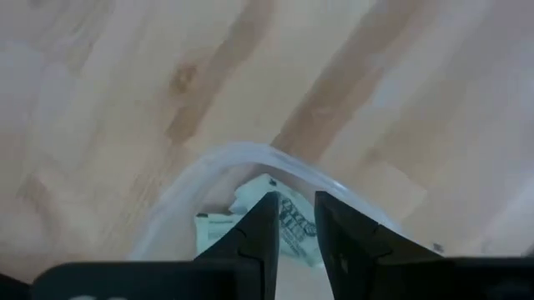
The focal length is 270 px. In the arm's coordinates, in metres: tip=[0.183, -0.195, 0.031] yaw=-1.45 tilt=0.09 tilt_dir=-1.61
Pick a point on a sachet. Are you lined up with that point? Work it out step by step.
Sachet: at (287, 207)
Going straight down, the gripper lands at: (282, 165)
Error right in the picture ≈ 0.002 m
Error up in the picture ≈ -0.020 m
Picture right, in the arm's axes = (cos(yaw), sin(yaw)) = (cos(-1.45), sin(-1.45)) = (0.121, -0.993)
Picture up, in the arm's axes = (-sin(yaw), cos(yaw)) = (0.993, 0.121)
Move = error right × picture right + error up × picture up = 0.002 × (0.121, -0.993) + (-0.020) × (0.993, 0.121) = (-0.020, -0.004) m
Goal = tip + move = (0.183, -0.195) + (-0.020, -0.004) = (0.163, -0.199) m
Length of the move = √((-0.020)² + (-0.004)²) = 0.02040 m
Lined up (within 0.02 m)? 0.02040 ≥ 0.02, so no
